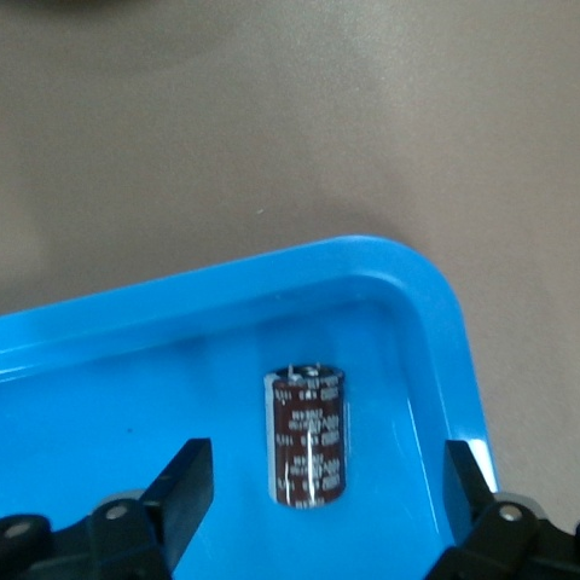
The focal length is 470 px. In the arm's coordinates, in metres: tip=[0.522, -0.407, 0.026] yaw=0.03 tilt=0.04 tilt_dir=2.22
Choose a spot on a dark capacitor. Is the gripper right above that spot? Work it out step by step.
Dark capacitor: pixel (308, 436)
Spot straight below the gripper: (330, 458)
Offset right in the image ≈ -0.008 m
Offset up in the image ≈ 0.009 m
Image right, in the arm's axes = (cos(yaw), sin(yaw)) = (cos(0.03), sin(0.03)) = (1.000, 0.030)
Image up, in the arm's axes = (-sin(yaw), cos(yaw)) = (-0.030, 1.000)
Move = offset right * image right + offset up * image up = -0.008 * (1.000, 0.030) + 0.009 * (-0.030, 1.000) = (-0.008, 0.009) m
Goal = tip + move = (0.522, -0.407) + (-0.008, 0.009) = (0.514, -0.398) m
Length of the move = sqrt((-0.008)^2 + 0.009^2) = 0.012 m
Lined up (within 0.02 m)? 0.012 < 0.02, so yes
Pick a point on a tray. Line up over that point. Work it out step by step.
Tray: pixel (111, 363)
Spot straight below the gripper: (330, 458)
Offset right in the image ≈ -0.091 m
Offset up in the image ≈ 0.034 m
Image right, in the arm's axes = (cos(yaw), sin(yaw)) = (cos(0.03), sin(0.03)) = (1.000, 0.030)
Image up, in the arm's axes = (-sin(yaw), cos(yaw)) = (-0.030, 1.000)
Move = offset right * image right + offset up * image up = -0.091 * (1.000, 0.030) + 0.034 * (-0.030, 1.000) = (-0.092, 0.031) m
Goal = tip + move = (0.522, -0.407) + (-0.092, 0.031) = (0.430, -0.376) m
Length of the move = sqrt((-0.092)^2 + 0.031^2) = 0.097 m
Lined up before the move (within 0.02 m)? 0.097 >= 0.02, so no
